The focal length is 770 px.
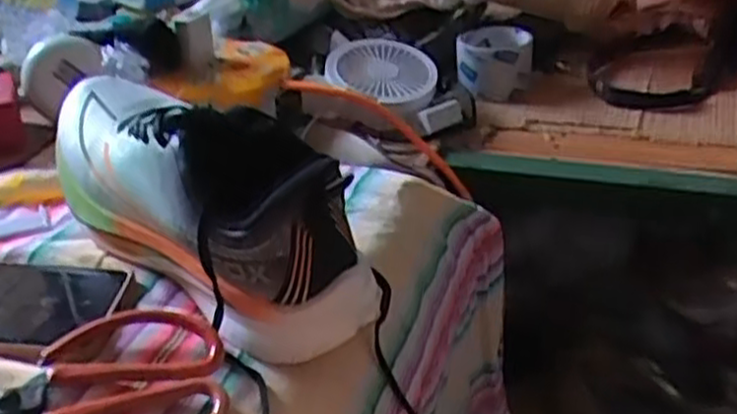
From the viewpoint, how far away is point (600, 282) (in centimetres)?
111.2

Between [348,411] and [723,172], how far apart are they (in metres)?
0.473

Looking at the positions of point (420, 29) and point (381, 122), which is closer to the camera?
point (381, 122)

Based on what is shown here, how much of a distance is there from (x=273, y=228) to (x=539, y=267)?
77.1 centimetres

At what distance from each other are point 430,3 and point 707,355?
629 millimetres

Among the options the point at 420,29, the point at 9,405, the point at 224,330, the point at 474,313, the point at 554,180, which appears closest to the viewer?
the point at 9,405

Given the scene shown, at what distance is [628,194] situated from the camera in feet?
2.515

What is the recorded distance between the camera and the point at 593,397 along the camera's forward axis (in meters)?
0.999

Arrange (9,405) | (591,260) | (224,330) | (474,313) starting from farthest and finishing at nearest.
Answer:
(591,260) → (474,313) → (224,330) → (9,405)

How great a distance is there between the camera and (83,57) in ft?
2.474

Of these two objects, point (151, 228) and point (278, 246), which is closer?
point (278, 246)

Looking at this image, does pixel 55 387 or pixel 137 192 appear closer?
pixel 55 387

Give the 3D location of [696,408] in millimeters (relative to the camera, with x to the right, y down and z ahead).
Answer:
(428, 264, 1012)

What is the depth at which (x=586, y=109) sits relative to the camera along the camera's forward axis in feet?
2.937

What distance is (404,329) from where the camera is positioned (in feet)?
1.820

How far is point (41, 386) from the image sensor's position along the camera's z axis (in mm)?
422

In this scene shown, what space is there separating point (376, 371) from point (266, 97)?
0.376 m

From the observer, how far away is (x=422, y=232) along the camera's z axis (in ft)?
2.040

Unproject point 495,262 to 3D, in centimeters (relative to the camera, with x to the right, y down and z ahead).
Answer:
(11.9, 5.3, 73.0)

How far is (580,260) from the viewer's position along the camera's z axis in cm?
111.1

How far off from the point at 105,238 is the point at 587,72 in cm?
66.1

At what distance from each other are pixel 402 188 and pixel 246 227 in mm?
237

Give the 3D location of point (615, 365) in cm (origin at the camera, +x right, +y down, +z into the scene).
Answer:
(32.6, 20.9, 102.3)
